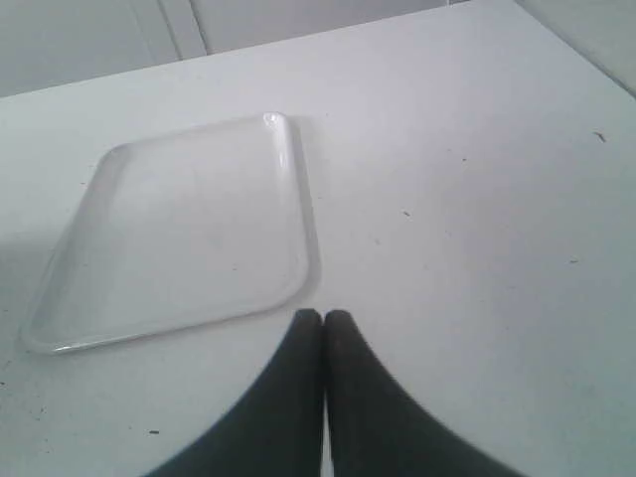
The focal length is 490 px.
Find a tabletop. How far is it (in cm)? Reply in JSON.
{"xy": [498, 248], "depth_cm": 30.9}
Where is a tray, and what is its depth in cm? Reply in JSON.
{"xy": [180, 228], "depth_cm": 38.0}
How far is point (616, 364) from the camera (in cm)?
24.3
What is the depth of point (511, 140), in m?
0.390
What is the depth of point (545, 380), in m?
0.243
